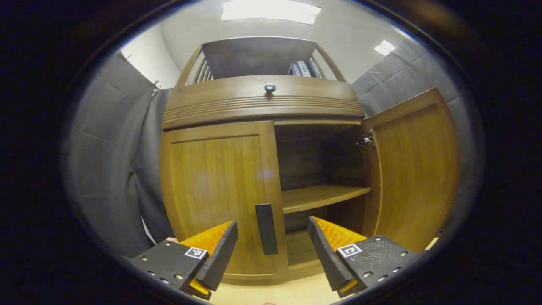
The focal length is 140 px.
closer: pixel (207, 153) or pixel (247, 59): pixel (207, 153)
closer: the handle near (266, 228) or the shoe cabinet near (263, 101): handle
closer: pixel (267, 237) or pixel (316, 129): pixel (267, 237)
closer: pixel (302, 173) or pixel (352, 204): pixel (352, 204)
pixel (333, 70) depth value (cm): 42.2
